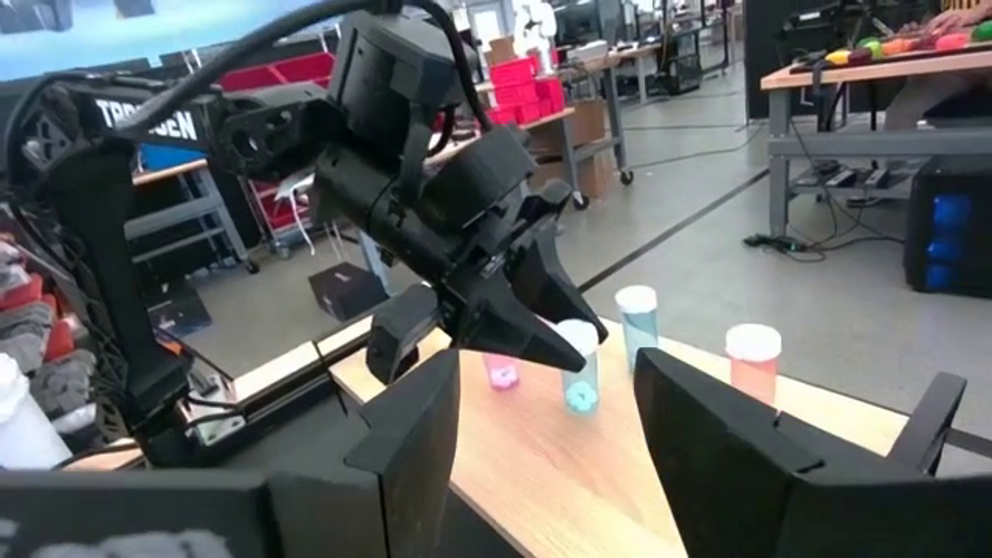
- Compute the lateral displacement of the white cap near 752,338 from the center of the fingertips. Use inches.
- 4.9 in to the right
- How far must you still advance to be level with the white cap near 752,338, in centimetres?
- 14.3 cm
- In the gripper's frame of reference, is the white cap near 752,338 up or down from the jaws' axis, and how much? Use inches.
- 2.6 in down
